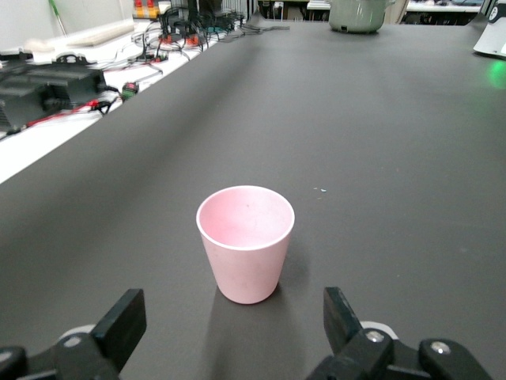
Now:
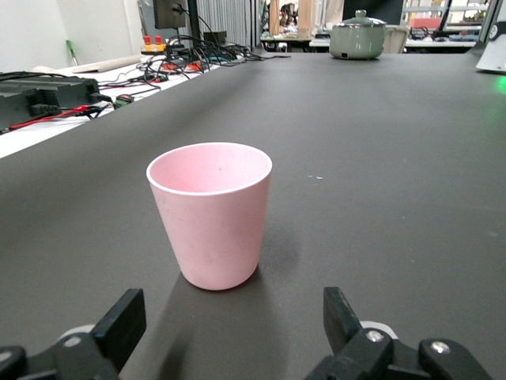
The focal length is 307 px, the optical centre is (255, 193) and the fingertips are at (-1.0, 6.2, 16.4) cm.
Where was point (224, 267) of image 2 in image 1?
[255, 290]
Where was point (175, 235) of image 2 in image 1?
[219, 269]
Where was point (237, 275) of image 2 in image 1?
[264, 293]
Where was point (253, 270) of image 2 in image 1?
[275, 286]
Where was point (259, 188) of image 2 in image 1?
[285, 240]
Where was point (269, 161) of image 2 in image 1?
[291, 212]
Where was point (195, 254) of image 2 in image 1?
[235, 283]
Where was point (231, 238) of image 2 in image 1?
[263, 274]
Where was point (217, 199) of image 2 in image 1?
[256, 252]
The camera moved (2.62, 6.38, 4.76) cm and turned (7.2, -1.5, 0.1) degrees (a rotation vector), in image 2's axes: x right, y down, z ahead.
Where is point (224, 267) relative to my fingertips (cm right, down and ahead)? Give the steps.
Match in image 1: (255, 290)
Lens distortion: small
With the camera's turn undone = (255, 290) rotated by (-7.2, 1.5, -0.1) degrees = (263, 334)
Disparity in y = 334 - 267 = 67 px
Pixels from centre = 334 - 193 = 141 px
Depth = (focal length × move down - pixels from centre × move ahead) / disparity = (307 × 6.38 - 141 × 4.76) / 67 = (1958.66 - 671.16) / 67 = 1287.5 / 67 = 19.2 cm
Right of the camera = (x - centre x) × depth / focal length = (224 - 255) × 19.2 / 307 = -1.9 cm
Down from the camera = (y - centre y) × depth / focal length = (267 - 193) × 19.2 / 307 = 4.6 cm
From the fingertips = (right, down, depth) - fingertips = (-1.9, 4.6, 19.2) - (-1.0, 6.2, 16.4) = (-0.9, -1.6, 2.8) cm
Between the fingers? no
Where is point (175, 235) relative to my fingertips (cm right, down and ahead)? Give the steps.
Match in image 1: (219, 269)
Lens distortion: small
With the camera's turn undone = (219, 269) rotated by (-7.2, 1.5, -0.1) degrees = (226, 311)
Disparity in y = 311 - 235 = 76 px
Pixels from centre = 311 - 193 = 118 px
Depth = (focal length × move down - pixels from centre × move ahead) / disparity = (307 × 6.38 - 118 × 4.76) / 76 = (1958.66 - 561.68) / 76 = 1396.98 / 76 = 18.4 cm
Right of the camera = (x - centre x) × depth / focal length = (175 - 255) × 18.4 / 307 = -4.8 cm
Down from the camera = (y - centre y) × depth / focal length = (235 - 193) × 18.4 / 307 = 2.5 cm
From the fingertips = (right, down, depth) - fingertips = (-4.8, 2.5, 18.4) - (-1.0, 6.2, 16.4) = (-3.8, -3.7, 2.0) cm
Between the fingers? no
